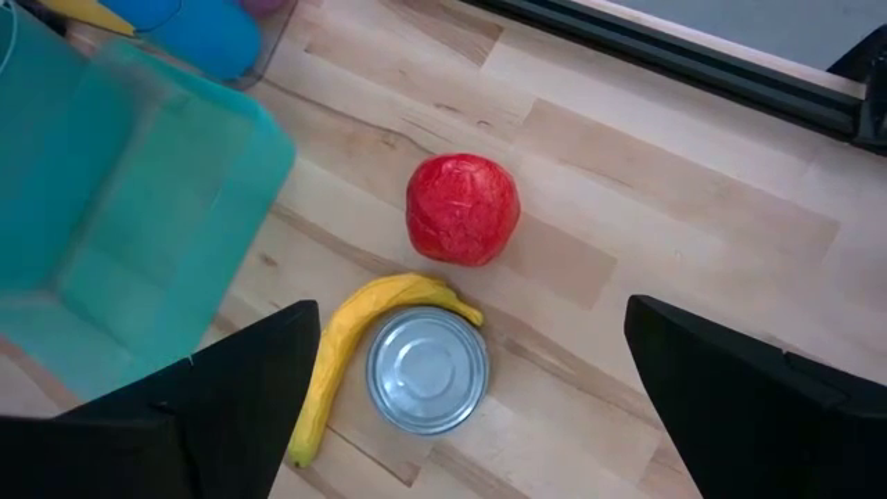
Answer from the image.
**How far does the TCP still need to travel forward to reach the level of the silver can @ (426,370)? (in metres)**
0.166 metres

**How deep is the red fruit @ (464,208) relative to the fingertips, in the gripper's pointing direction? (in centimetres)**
17.3 centimetres

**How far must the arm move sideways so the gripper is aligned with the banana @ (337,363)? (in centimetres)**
left by 8.5 centimetres

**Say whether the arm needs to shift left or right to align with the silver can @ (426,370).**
left

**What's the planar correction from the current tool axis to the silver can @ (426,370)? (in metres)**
left by 0.020 metres, then down by 0.131 metres

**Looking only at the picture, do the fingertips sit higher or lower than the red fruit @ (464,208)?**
lower

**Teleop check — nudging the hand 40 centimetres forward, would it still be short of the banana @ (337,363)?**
no

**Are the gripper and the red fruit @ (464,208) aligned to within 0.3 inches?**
no

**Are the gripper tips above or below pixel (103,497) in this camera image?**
above

